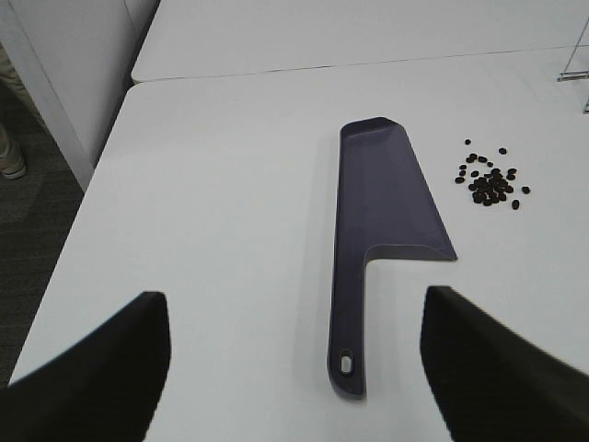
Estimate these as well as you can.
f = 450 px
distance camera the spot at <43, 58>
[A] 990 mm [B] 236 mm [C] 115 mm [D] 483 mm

[D] 483 mm

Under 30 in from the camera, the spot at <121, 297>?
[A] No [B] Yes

[B] Yes

